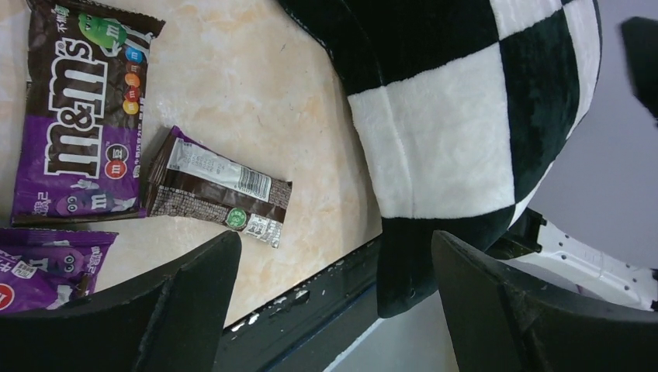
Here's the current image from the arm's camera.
### Determine whether the purple bag at (51, 259) is positioned to the right of the gripper in the frame.
nope

### Where along the depth axis is the purple bag at (51, 259), counting from the camera?
approximately 17.6 cm

